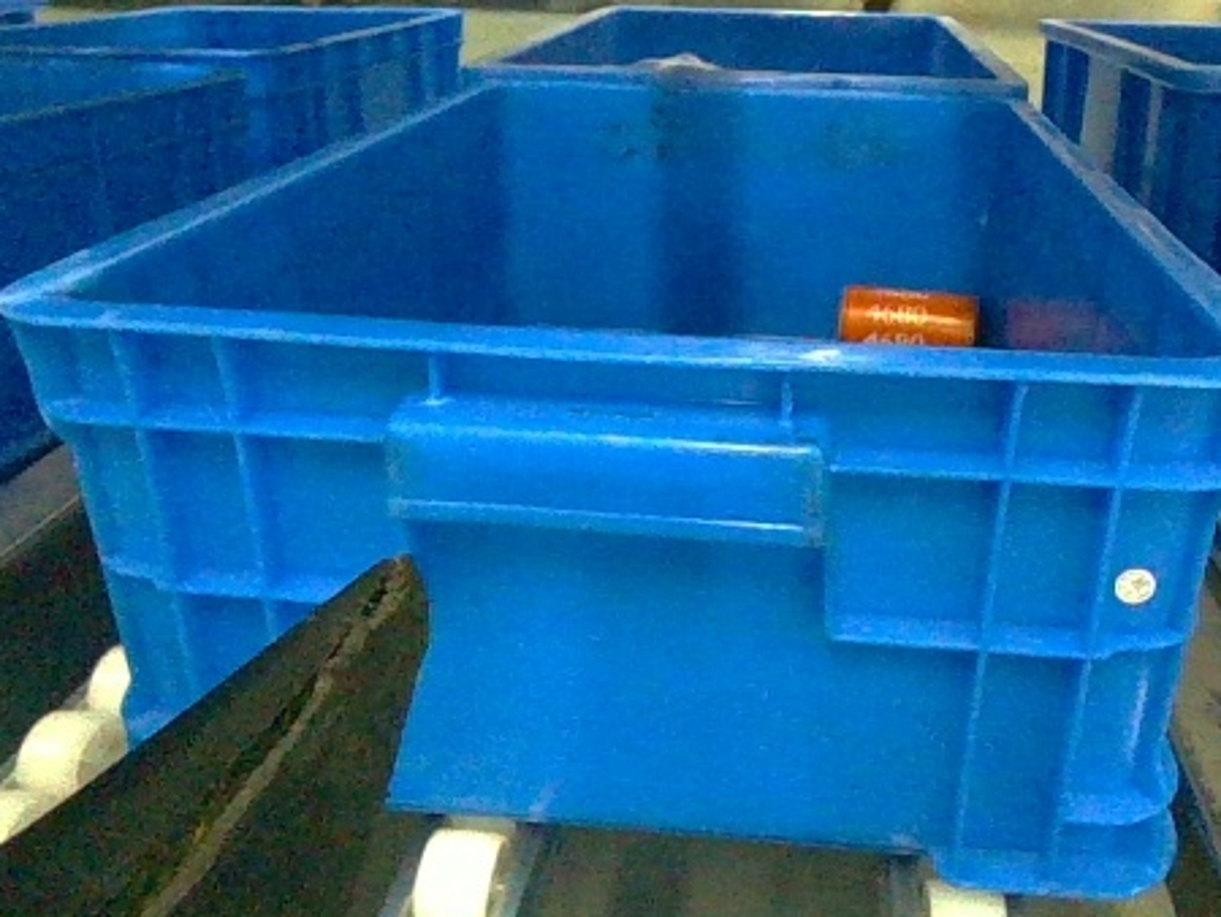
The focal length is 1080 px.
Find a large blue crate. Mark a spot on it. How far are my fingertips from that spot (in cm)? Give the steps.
Where the fingertips would meet: pixel (829, 582), depth ≈ 10.1 cm
Large blue crate: pixel (780, 581), depth ≈ 28.0 cm
Forward = object depth - fingertip depth = 28.0 - 10.1 = 17.9 cm
Right of the fingertips ≈ 0.3 cm
Down from the fingertips ≈ 4.0 cm
Distance = sqrt(forward^2 + right^2 + down^2) = sqrt(17.9^2 + 0.3^2 + 4.0^2) = 18.3 cm
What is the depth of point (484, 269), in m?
0.659
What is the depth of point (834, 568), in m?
0.275
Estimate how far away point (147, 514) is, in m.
0.295
